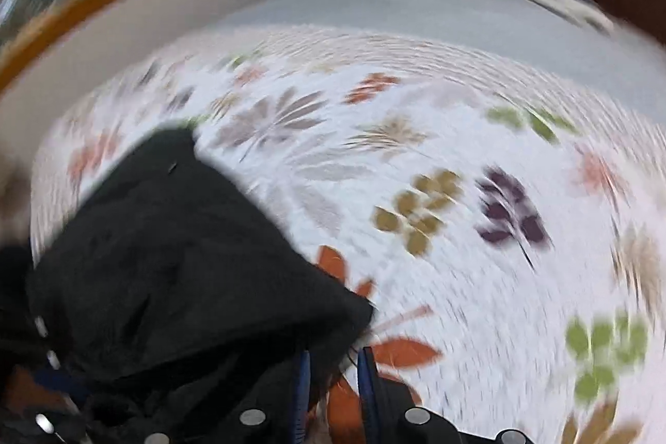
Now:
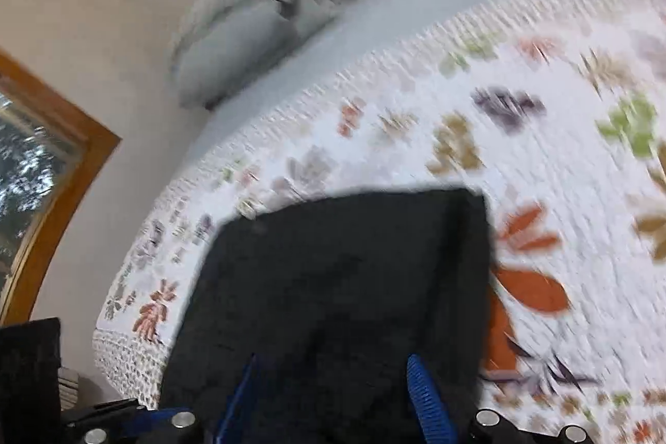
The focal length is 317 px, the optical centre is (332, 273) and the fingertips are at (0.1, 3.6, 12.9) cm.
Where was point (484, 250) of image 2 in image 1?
[337, 352]
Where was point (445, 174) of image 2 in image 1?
[383, 232]
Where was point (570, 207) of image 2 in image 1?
[461, 378]
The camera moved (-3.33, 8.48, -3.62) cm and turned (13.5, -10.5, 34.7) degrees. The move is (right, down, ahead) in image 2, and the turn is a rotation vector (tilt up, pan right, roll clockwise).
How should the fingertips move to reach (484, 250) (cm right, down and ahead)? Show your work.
Match in image 1: (337, 352)
Lens distortion: small
With the camera's turn undone = (337, 352) rotated by (-13.5, 10.5, -34.7) degrees = (470, 399)
Shift in y = 399 - 250 = 149 px
Pixels from centre = 399 - 273 = 126 px
Depth = (focal length * move down - pixels from centre * move ahead) / shift = (317 * 8.48 - 126 * (-3.62)) / 149 = (2688.16 - (-456.12)) / 149 = 3144.28 / 149 = 21.1 cm
Right of the camera: about 11.0 cm
Down from the camera: about -1.7 cm
From the fingertips = (right, down, depth) - fingertips = (11.0, -1.7, 21.1) - (0.1, 3.6, 12.9) = (10.9, -5.3, 8.2) cm
Would the fingertips close on that exact spot? no
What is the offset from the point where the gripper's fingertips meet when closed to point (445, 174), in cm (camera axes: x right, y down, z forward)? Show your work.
Match in image 1: (383, 232)
Lens distortion: too large to triangulate
Estimated depth: about 28.6 cm
Right of the camera: about 11.0 cm
Down from the camera: about -9.8 cm
From the fingertips = (right, down, depth) - fingertips = (11.0, -9.8, 28.6) - (0.1, 3.6, 12.9) = (10.9, -13.4, 15.7) cm
Would the fingertips close on that exact spot? no
